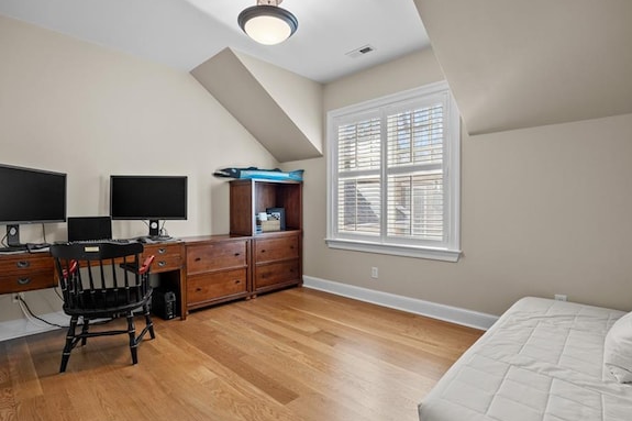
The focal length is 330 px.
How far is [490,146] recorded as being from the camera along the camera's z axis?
2.89 meters

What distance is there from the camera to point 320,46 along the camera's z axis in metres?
3.21

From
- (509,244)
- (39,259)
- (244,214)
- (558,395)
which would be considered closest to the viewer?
(558,395)

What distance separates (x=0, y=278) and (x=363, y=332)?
2655 millimetres

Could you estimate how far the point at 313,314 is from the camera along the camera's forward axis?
3256mm

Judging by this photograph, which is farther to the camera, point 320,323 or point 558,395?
point 320,323

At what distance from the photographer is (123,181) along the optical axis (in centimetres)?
307

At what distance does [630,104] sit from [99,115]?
4223 millimetres

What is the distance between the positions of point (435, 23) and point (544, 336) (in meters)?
1.98

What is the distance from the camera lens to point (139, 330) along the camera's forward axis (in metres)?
2.84

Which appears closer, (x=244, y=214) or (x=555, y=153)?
(x=555, y=153)

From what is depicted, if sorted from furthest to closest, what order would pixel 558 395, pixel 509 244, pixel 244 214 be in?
1. pixel 244 214
2. pixel 509 244
3. pixel 558 395

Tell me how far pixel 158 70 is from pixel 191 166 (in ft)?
3.45

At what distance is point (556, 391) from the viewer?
4.24 feet

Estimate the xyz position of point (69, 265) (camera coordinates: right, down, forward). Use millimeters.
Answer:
(-1696, 378, 2241)

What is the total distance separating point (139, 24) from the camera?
278 cm

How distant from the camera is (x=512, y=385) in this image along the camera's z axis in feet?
4.37

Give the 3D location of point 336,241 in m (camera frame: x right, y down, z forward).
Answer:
(0.25, 0.37, 4.00)

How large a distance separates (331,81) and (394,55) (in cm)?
95

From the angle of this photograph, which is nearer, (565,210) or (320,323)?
(565,210)

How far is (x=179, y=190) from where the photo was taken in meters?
3.26

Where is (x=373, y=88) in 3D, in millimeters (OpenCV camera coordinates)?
(626, -1342, 3661)

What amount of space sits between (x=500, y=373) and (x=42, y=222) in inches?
124
